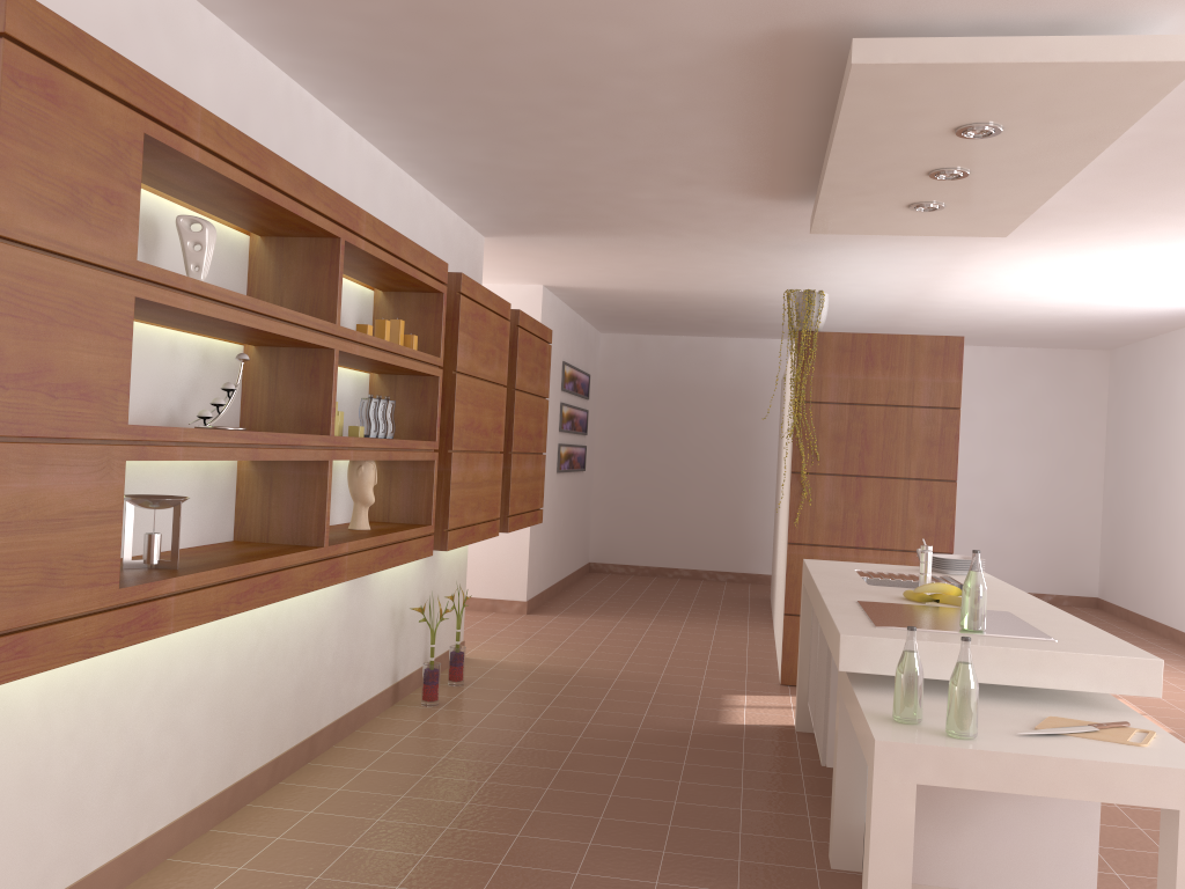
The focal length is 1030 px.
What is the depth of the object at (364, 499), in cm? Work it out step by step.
Opposite edges: (362, 461), (362, 530)
True size ≈ 25.7 cm
Size in pixels = 530 − 461 = 69 px
Distance = focal length × true size / size in pixels = 1030 × 25.7 / 69 = 383.6 cm
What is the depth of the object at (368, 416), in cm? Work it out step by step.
Opposite edges: (369, 395), (369, 437)
True size ≈ 15.7 cm
Size in pixels = 437 − 395 = 42 px
Distance = focal length × true size / size in pixels = 1030 × 15.7 / 42 = 385.0 cm
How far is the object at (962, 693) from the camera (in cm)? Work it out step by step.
Opposite edges: (964, 635), (961, 738)
True size ≈ 24.1 cm
Size in pixels = √((964 − 961)² + (738 − 635)²) = 103 px
Distance = focal length × true size / size in pixels = 1030 × 24.1 / 103 = 241.0 cm
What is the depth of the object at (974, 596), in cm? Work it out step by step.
Opposite edges: (976, 549), (972, 632)
True size ≈ 23.9 cm
Size in pixels = √((976 − 972)² + (632 − 549)²) = 83 px
Distance = focal length × true size / size in pixels = 1030 × 23.9 / 83 = 296.6 cm
